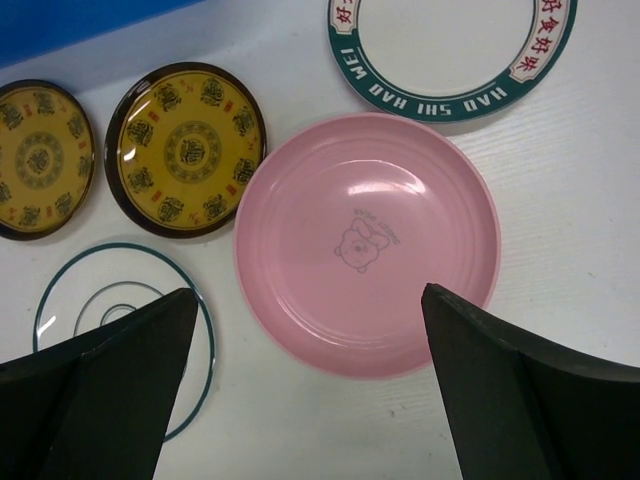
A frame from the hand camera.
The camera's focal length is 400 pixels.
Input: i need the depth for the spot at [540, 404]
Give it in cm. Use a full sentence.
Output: The z-distance from the camera to the spot at [540, 404] is 6.8cm.
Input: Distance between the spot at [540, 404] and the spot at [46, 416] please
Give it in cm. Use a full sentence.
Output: In the real scene, the spot at [540, 404] and the spot at [46, 416] are separated by 8.7cm, point to point.
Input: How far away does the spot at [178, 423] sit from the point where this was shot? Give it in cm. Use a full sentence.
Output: The spot at [178, 423] has a depth from the camera of 34.9cm.
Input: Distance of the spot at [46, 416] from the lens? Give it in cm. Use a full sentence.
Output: The spot at [46, 416] lies at roughly 6.9cm from the camera.
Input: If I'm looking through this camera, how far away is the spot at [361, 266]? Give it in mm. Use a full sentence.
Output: Seen from the camera, the spot at [361, 266] lies at a depth of 324mm.
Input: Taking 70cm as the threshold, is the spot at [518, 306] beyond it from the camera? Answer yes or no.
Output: No
